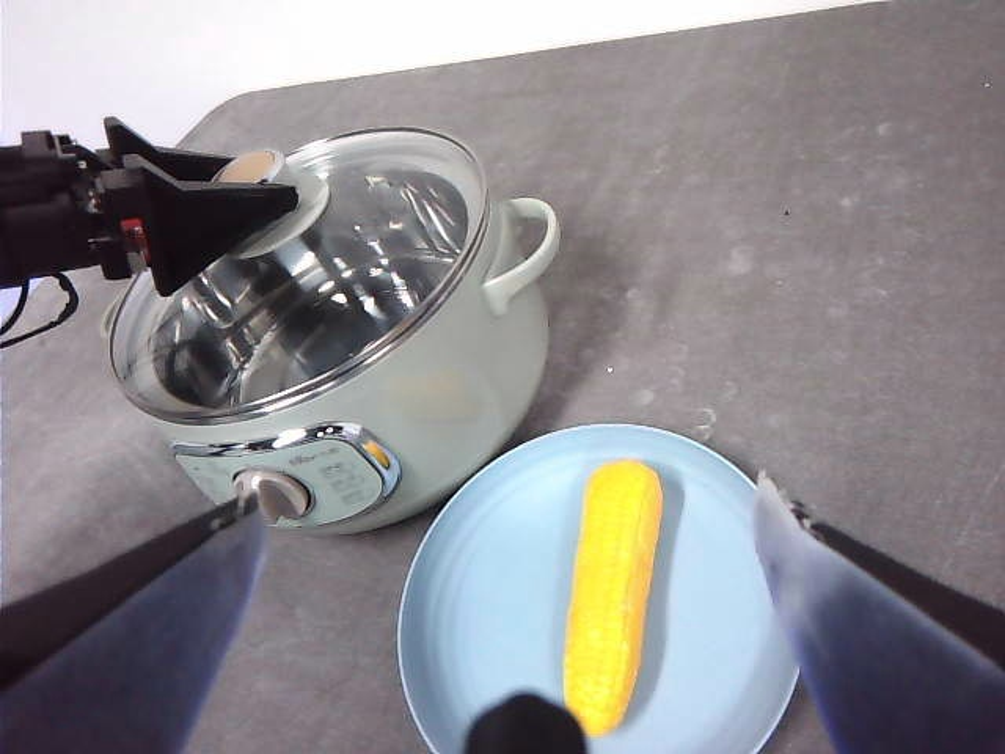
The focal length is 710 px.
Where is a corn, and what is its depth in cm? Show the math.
Pixel: (616, 589)
Opposite edges: (572, 592), (647, 603)
Apparent span = sqrt((647 - 572)**2 + (603 - 592)**2) = 76 px
Physical span ~ 3.5 cm
Distance = focal length * physical span / apparent span = 710 * 3.5 / 76 = 32.7 cm
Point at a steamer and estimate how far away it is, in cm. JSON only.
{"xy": [457, 379], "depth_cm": 37.5}
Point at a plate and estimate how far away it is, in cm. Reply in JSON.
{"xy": [473, 630], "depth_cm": 37.5}
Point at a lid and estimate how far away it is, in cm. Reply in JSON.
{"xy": [347, 283], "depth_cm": 51.0}
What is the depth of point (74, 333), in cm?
72.3
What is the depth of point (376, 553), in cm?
43.2
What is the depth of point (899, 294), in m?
0.43
